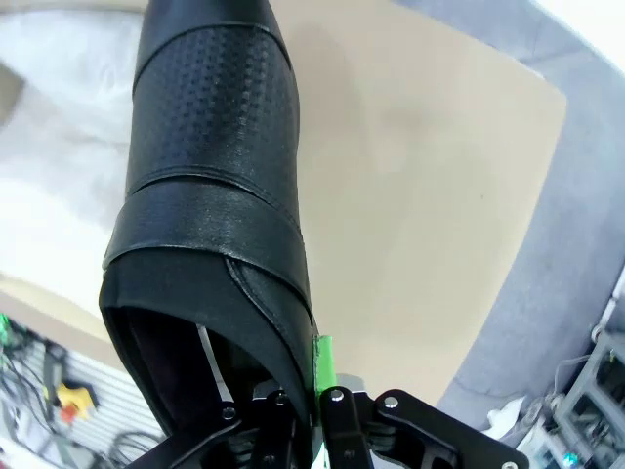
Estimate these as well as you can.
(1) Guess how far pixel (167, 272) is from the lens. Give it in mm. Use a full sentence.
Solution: The estimated depth of pixel (167, 272) from the camera is 84 millimetres.
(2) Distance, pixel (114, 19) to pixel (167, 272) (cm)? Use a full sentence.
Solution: Between pixel (114, 19) and pixel (167, 272), the distance is 30 centimetres.
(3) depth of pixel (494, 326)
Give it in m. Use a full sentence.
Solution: From the lens, pixel (494, 326) is about 1.41 metres away.
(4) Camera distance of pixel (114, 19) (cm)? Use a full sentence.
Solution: The depth of pixel (114, 19) is 24 centimetres.
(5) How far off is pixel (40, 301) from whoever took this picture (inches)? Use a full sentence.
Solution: Pixel (40, 301) is at a depth of 17 inches.
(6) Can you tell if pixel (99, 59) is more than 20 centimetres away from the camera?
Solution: Yep.
